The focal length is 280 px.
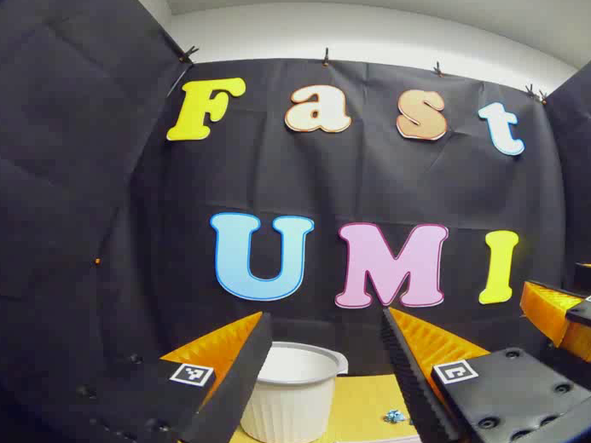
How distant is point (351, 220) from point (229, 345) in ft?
2.18

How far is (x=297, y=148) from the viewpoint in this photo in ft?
2.52

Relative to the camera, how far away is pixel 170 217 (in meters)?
0.80

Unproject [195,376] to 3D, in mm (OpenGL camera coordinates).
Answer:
(-34, -59, -73)

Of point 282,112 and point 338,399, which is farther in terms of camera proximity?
point 282,112

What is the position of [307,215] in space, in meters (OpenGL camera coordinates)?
(0.033, 0.020, -0.757)

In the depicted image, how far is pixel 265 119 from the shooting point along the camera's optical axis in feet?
2.58

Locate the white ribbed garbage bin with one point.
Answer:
[292, 398]

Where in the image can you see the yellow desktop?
(363,406)

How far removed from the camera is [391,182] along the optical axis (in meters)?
0.74

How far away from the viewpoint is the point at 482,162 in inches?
26.38

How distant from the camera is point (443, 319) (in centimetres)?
65.4

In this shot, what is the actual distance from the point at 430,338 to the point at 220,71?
3.404 feet

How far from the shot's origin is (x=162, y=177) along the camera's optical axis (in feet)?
2.65

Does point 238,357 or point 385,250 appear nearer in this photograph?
point 238,357

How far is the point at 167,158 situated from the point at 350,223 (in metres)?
0.63

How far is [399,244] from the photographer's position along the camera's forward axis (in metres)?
0.73

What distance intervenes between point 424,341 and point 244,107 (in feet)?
2.86
